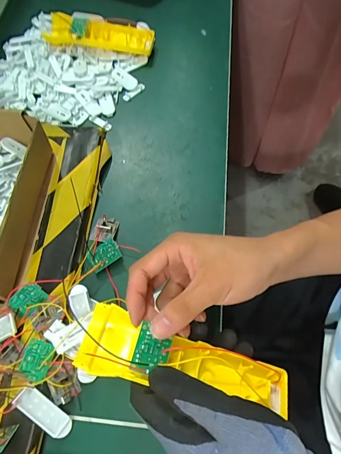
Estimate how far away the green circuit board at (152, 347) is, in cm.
23.7
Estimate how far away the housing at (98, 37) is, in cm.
49.0
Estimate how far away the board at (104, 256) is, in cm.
36.2
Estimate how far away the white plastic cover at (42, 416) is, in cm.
30.1
